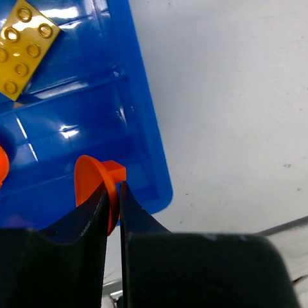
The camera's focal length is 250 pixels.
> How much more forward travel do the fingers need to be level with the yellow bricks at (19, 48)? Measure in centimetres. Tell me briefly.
Looks like 8.8 centimetres.
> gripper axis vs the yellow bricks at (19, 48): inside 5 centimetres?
no
